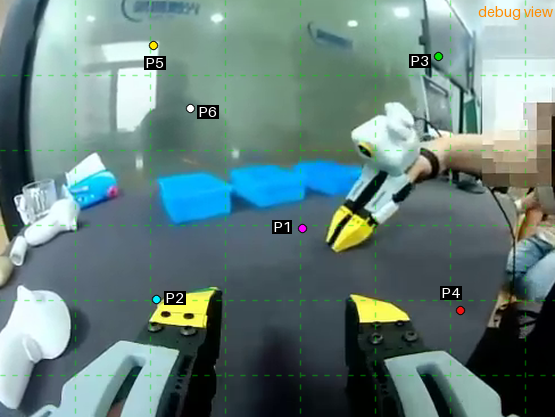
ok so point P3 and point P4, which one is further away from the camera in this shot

point P3

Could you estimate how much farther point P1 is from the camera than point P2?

around 0.175 m

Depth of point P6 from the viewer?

around 0.605 m

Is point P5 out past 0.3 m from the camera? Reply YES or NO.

YES

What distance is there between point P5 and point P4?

around 0.816 m

